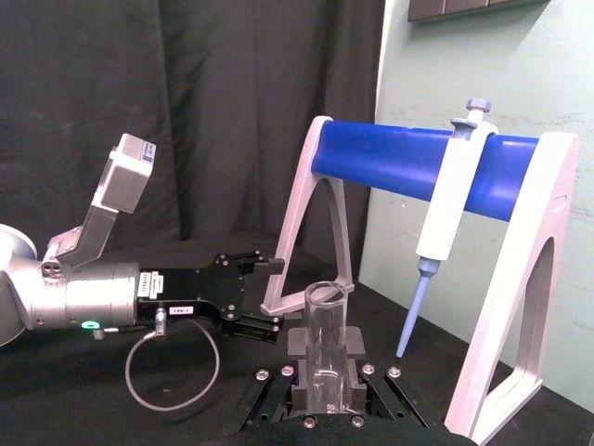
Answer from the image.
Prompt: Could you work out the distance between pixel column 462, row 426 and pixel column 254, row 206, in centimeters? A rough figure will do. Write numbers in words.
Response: Sixty-six centimetres.

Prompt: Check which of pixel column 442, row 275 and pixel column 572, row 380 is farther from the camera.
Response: Pixel column 442, row 275.

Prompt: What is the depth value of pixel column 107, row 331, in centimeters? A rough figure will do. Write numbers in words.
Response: Thirty-five centimetres.

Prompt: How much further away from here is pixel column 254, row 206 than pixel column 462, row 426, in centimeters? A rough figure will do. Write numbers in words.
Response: Fifty-seven centimetres.

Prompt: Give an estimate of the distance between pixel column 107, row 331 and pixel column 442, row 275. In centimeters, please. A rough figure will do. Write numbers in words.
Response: Seventy-four centimetres.

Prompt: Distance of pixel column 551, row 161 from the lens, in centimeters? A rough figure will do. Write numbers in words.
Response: Twenty-seven centimetres.

